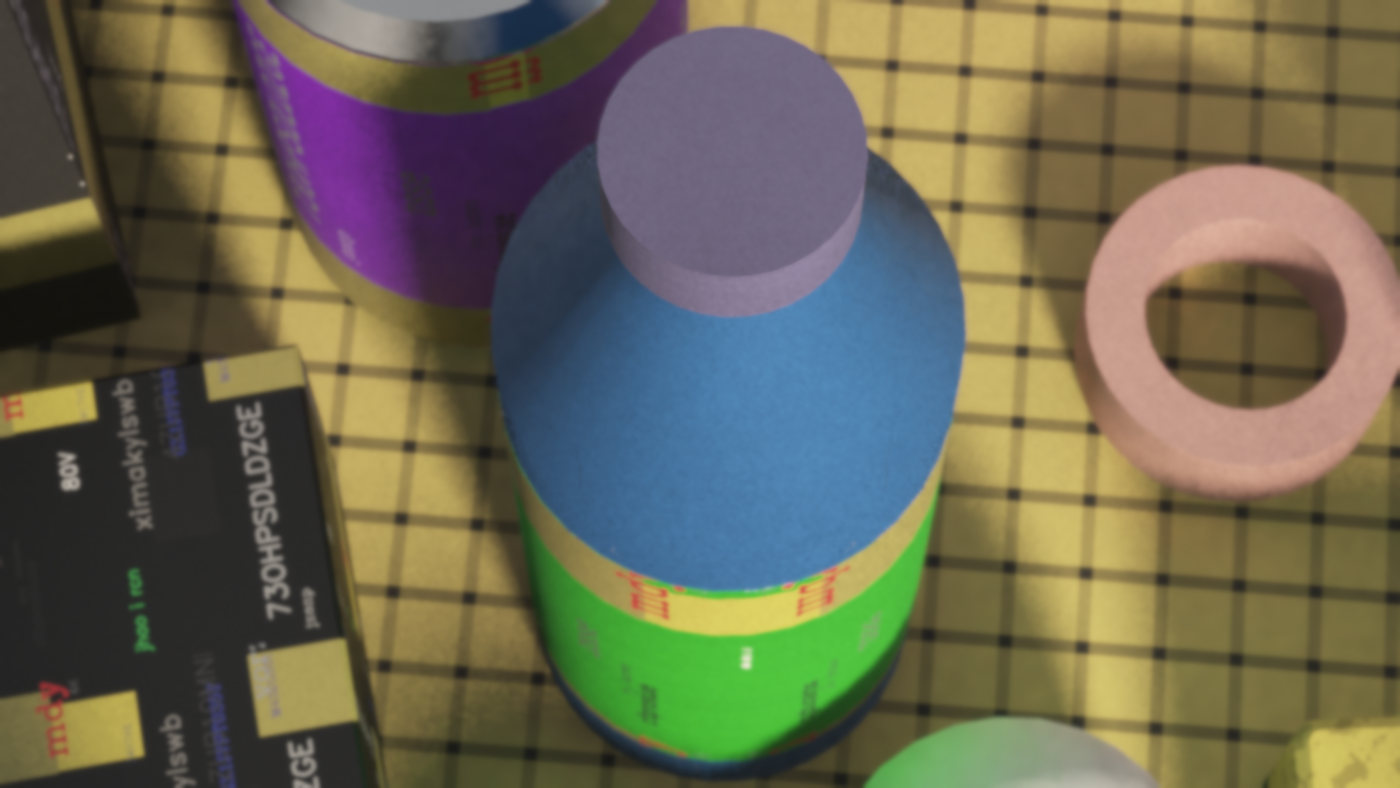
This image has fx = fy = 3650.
* **the bottle at column 726, row 408 observed depth:** 429 mm
* **nearer item, pixel column 341, row 212 vs pixel column 632, row 563:** pixel column 632, row 563
* **pixel column 927, row 578 depth estimate:** 581 mm
* **line length the bottle at column 726, row 408 to pixel column 508, row 549:** 159 mm
* **pixel column 122, row 428 distance to camera:** 524 mm
* **lens-to-pixel column 508, row 549 distance:** 582 mm
* **Distance (pixel column 341, row 212, pixel column 891, row 415):** 135 mm
* **depth to pixel column 46, row 280:** 569 mm
